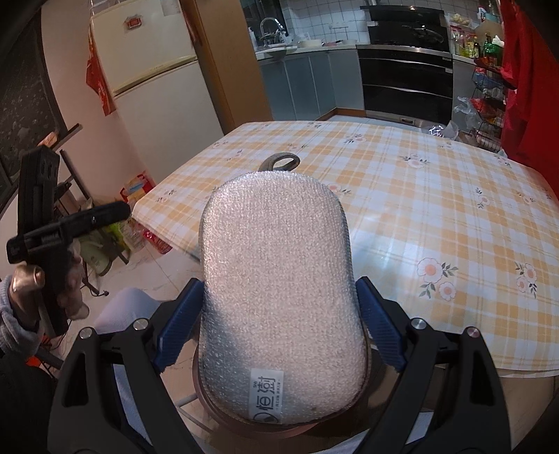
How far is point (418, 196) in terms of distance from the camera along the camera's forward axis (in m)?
0.323

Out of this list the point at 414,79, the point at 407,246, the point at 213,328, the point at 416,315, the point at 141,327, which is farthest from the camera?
the point at 414,79

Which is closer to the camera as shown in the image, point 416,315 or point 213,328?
point 213,328

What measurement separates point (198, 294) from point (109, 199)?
1.617m

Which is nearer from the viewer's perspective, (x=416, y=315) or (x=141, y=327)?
(x=141, y=327)

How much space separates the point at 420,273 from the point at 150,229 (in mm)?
543

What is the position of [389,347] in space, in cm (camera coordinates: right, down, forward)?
(4.4, 5.0, 6.9)

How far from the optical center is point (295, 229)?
11.9cm

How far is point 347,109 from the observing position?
196.1 cm

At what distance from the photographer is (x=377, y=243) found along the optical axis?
0.918 feet

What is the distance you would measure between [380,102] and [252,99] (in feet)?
4.463

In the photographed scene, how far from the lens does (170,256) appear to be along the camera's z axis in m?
1.078

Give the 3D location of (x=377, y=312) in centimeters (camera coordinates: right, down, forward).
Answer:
(4.4, 4.0, 8.5)

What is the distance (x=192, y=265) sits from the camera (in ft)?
3.264

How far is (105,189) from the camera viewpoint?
3.733 feet

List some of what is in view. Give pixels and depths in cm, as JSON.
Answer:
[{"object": "silver scrubbing sponge", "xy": [279, 286], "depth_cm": 10.4}, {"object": "fridge", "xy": [153, 91], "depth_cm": 72.4}]

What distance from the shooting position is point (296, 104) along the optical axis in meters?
1.548

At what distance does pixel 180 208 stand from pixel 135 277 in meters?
0.896
